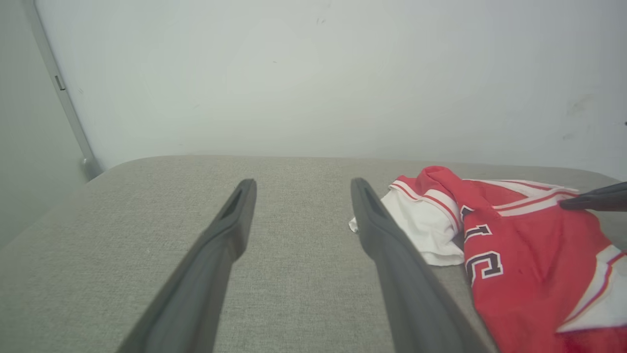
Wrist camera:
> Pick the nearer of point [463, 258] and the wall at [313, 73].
Point [463, 258] sits closer.
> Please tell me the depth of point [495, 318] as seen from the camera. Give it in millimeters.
Approximately 194 millimeters.
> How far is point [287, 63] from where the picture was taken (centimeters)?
The depth is 57.6 centimeters.
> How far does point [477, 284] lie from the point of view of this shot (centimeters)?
Around 22.1 centimeters.
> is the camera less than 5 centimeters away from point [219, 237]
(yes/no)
no
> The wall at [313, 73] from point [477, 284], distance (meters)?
Best guess: 0.525 meters.
